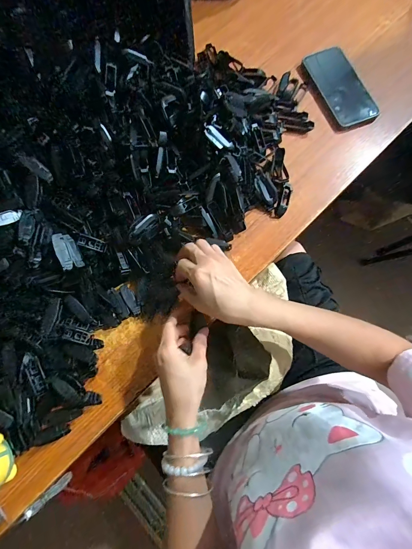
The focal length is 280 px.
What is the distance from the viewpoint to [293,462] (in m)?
0.267

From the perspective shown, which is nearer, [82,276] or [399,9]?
[82,276]

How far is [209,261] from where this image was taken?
0.344m

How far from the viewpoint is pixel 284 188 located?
45.2 cm

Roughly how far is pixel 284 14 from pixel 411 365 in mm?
679

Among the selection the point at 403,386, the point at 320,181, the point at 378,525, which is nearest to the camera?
the point at 378,525

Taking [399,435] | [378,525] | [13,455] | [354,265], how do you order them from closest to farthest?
[378,525] < [399,435] < [13,455] < [354,265]

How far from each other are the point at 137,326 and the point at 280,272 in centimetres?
28.3

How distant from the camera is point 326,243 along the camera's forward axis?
1144mm

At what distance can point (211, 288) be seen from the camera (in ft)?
1.056

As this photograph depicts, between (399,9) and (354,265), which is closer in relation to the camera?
(399,9)

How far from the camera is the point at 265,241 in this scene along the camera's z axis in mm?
439

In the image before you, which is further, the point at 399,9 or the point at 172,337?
the point at 399,9

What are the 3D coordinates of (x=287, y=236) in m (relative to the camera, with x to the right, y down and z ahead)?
(0.130, -0.060, 0.445)

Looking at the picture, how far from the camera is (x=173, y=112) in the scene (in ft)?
1.374

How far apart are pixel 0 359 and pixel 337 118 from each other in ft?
2.055

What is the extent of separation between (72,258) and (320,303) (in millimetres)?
425

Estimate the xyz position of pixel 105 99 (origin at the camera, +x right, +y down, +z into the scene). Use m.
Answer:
(-0.148, -0.256, 0.408)

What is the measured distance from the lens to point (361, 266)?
1062 mm

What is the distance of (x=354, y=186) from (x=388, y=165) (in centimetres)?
14.0

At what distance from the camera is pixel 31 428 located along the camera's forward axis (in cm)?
36.3

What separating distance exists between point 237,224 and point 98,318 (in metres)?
0.246

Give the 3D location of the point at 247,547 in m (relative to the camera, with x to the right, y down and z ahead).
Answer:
(0.032, 0.211, 0.215)
